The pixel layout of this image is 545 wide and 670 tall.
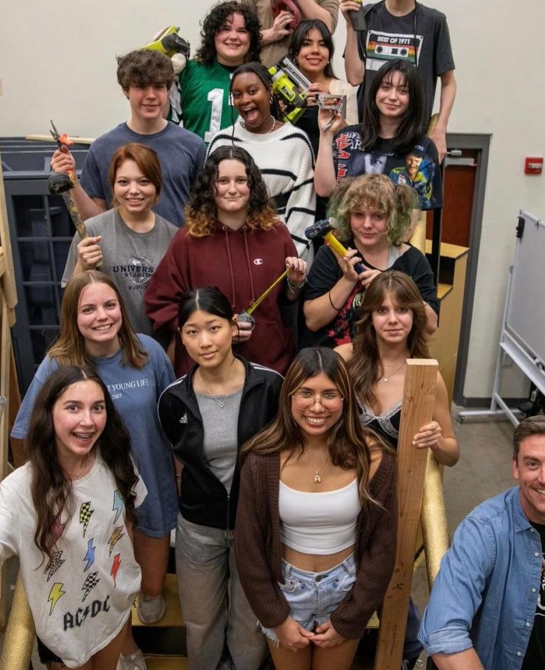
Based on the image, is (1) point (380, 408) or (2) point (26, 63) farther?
(2) point (26, 63)

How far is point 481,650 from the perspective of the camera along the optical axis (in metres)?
1.94

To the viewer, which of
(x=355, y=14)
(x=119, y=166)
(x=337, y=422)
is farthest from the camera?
(x=355, y=14)

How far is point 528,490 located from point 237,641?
3.95ft

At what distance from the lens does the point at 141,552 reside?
99.9 inches

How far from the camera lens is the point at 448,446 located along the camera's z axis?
2.39 m

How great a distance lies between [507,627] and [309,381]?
2.71ft

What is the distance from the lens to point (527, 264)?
593 centimetres

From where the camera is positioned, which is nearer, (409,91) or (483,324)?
(409,91)

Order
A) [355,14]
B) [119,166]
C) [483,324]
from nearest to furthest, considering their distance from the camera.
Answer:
[119,166], [355,14], [483,324]

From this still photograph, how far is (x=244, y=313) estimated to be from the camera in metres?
2.65

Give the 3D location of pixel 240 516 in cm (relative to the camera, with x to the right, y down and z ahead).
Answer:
(-9, 53, 215)

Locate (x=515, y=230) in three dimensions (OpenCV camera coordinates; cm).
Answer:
(203, -87, 620)

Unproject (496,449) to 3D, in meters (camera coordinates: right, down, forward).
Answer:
(1.84, 0.94, 6.06)

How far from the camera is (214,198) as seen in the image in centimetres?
269

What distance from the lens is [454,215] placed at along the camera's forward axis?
246 inches

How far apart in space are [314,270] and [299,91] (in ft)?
2.92

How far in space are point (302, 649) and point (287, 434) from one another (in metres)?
0.68

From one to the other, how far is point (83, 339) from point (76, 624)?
831 millimetres

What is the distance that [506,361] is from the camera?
6565mm

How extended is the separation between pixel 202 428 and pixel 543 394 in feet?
13.0

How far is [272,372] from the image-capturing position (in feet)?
7.77

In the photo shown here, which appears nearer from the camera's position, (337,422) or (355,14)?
(337,422)
